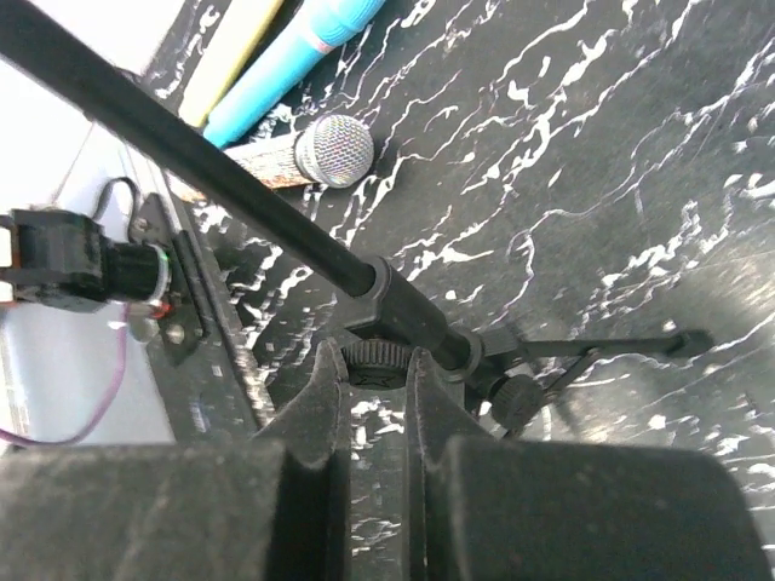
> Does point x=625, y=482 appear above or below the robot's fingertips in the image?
below
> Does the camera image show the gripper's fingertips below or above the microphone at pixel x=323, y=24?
below
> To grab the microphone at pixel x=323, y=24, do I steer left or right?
left
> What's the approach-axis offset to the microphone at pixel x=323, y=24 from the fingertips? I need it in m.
0.297
